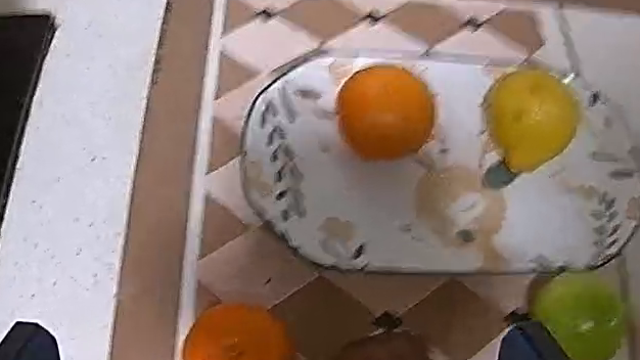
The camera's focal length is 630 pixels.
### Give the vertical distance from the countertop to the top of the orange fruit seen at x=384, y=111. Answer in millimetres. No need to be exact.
58

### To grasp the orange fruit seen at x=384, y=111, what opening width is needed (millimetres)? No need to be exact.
61

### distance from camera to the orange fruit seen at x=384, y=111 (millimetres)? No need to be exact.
377

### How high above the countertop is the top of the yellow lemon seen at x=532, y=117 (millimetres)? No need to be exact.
67

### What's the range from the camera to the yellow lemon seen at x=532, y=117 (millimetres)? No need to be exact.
370

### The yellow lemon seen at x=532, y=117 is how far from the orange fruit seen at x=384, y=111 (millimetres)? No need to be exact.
95

